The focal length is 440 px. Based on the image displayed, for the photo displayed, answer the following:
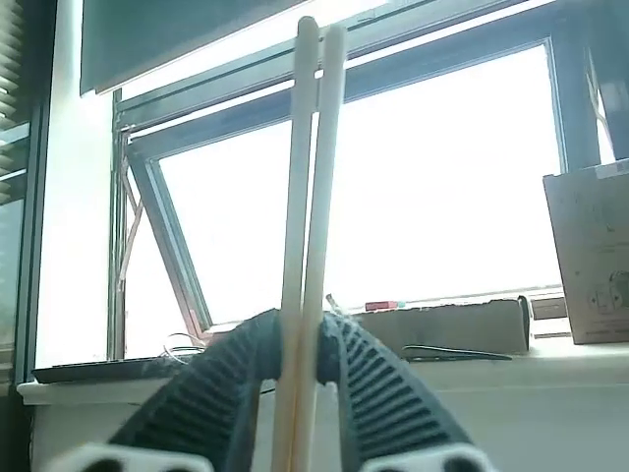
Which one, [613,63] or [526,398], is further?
[613,63]

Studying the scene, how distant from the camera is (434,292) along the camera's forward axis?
0.890m

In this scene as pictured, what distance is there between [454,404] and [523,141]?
49.7cm

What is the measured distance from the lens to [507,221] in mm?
810

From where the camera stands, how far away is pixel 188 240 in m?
1.023

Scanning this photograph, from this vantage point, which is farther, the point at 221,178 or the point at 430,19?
the point at 221,178

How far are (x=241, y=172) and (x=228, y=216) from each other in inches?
4.12

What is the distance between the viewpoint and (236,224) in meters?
0.974

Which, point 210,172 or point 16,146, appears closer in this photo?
point 16,146

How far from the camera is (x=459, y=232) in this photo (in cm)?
84.2

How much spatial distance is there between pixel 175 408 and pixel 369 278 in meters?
0.847

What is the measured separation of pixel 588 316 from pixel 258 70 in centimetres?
70.2

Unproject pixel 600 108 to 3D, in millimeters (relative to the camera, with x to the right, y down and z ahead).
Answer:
(409, -191, 665)

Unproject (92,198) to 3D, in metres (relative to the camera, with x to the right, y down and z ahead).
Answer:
(-0.472, -0.078, 0.899)

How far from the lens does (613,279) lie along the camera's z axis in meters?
0.461

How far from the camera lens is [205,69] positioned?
3.016ft

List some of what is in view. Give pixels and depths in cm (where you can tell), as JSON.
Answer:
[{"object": "window", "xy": [442, 176]}, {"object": "cardboard box", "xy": [590, 255], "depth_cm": 47.2}]

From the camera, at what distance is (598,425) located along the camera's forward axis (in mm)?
403
